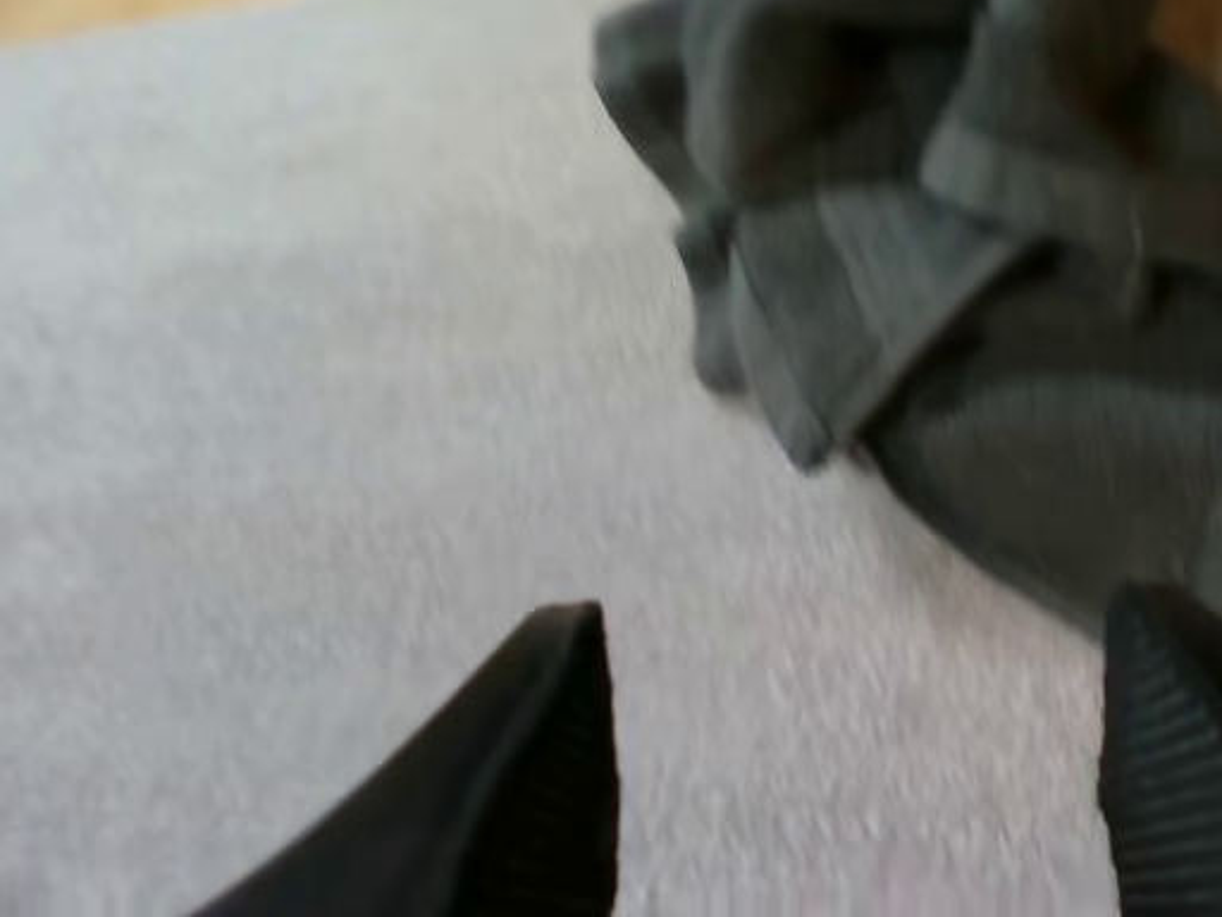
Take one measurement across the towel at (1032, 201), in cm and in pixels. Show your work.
Physical size ≈ 15.3 cm
Edge pixels: (800, 464), (1164, 53)
Size in the image = √((1164 - 800)² + (464 - 53)²) = 549 px
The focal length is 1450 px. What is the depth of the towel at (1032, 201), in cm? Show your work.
Depth = focal length · physical size / size in the image = 1450 · 15.3 / 549 = 40.4 cm
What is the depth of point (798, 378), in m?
0.41
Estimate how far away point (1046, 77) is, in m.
0.36
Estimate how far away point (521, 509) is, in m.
0.48
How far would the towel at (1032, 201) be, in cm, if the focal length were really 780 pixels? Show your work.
Depth = focal length · physical size / size in the image = 780 · 15.3 / 549 = 21.7 cm
